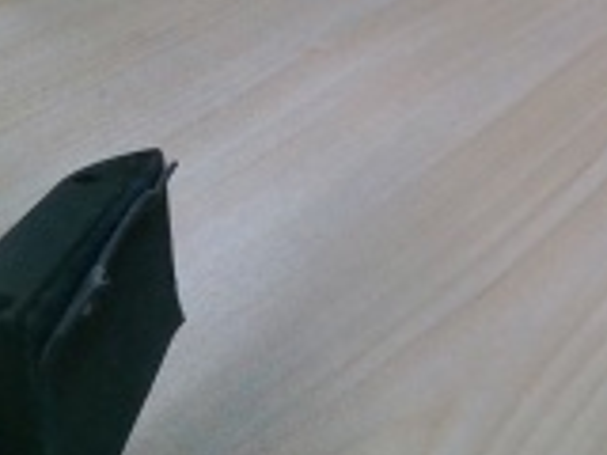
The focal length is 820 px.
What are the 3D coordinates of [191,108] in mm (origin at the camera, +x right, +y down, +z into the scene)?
(-23, -25, 171)

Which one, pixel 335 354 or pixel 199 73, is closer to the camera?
pixel 335 354

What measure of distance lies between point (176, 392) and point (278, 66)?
75 mm

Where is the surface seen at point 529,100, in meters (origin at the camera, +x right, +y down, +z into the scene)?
(0.054, -0.030, 0.191)

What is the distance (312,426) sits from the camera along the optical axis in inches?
5.74

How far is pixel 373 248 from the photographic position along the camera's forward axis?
0.16m

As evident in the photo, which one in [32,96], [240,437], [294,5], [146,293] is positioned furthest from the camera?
[294,5]

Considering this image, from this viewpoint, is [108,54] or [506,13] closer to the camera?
[108,54]

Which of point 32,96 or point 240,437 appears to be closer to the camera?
point 240,437

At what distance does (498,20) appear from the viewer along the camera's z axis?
20.2 cm

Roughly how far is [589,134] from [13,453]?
156mm

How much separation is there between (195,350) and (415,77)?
8.2cm

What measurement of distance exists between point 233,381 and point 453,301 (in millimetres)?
46

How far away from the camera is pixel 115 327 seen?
8.5 cm

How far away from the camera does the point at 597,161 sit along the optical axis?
0.19m

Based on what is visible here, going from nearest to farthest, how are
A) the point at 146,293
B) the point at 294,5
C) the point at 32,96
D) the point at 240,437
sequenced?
the point at 146,293, the point at 240,437, the point at 32,96, the point at 294,5

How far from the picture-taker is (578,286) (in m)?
0.17

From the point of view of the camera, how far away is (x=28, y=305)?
0.230 feet

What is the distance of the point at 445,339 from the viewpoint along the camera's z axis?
158 millimetres

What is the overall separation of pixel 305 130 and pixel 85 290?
0.334 feet

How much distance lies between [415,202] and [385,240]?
0.039ft

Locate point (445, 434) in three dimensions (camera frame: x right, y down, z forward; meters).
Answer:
(0.026, 0.037, 0.150)

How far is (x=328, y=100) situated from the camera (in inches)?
7.04
